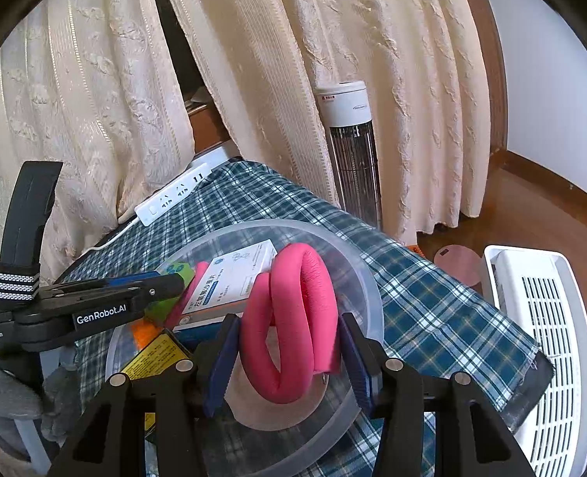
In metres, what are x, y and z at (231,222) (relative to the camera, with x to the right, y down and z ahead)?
(-0.081, -0.021, 0.307)

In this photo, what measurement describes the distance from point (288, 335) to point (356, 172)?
568 millimetres

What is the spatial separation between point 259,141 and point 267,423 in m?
0.573

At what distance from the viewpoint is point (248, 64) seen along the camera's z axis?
0.414 m

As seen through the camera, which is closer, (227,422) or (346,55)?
(227,422)

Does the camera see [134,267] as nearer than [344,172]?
Yes

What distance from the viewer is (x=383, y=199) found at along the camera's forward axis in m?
0.851

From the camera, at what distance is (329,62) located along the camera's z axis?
49.7 centimetres

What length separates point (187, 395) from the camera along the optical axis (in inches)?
2.34

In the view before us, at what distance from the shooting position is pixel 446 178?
0.931 metres

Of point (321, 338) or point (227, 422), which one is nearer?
point (321, 338)

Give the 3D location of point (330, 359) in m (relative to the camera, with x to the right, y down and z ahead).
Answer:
(0.016, 0.052, 0.094)

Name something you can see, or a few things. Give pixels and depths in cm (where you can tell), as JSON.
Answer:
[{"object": "tower heater", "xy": [352, 150], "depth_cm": 54.9}, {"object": "folded pink foam tube", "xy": [290, 325], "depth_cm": 9.8}, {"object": "white slatted basket", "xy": [543, 333]}]

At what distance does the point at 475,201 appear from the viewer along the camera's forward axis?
1.022 m

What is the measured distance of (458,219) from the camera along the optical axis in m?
1.161

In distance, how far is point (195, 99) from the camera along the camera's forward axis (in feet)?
1.631

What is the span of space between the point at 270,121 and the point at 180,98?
211 mm

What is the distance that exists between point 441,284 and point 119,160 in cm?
60.9
